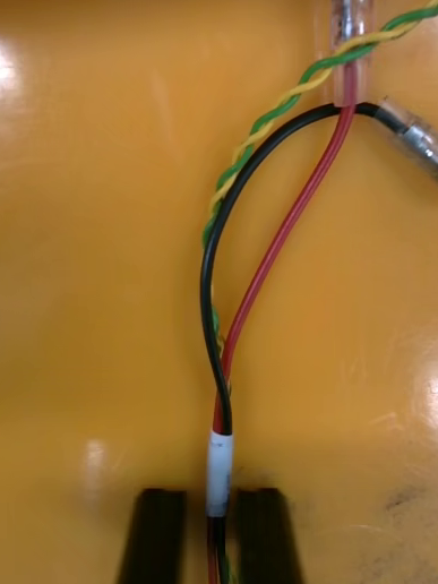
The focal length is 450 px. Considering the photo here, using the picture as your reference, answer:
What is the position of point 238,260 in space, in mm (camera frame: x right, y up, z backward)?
(3, 5, -78)

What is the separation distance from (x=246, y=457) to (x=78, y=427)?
35 mm

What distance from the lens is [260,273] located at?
0.078 meters

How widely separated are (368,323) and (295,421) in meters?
0.025

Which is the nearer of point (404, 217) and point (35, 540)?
point (404, 217)

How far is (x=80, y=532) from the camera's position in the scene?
101mm

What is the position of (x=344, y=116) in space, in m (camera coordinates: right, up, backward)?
(0.019, 0.027, -0.069)

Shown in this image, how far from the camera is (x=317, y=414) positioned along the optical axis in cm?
9.1

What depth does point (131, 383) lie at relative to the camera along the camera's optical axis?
0.087 m

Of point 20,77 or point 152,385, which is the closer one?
point 20,77

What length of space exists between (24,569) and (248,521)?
5.7cm

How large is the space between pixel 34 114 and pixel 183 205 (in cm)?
2.7

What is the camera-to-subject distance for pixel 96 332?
8.3 cm

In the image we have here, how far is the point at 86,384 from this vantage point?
8.7 cm

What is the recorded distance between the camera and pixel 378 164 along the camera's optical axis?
0.073m

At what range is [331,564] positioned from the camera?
10.6 centimetres

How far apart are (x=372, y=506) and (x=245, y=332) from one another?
5.3 cm

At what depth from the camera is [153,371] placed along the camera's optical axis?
0.283 ft

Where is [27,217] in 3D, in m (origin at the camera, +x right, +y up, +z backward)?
(-0.032, 0.013, -0.075)
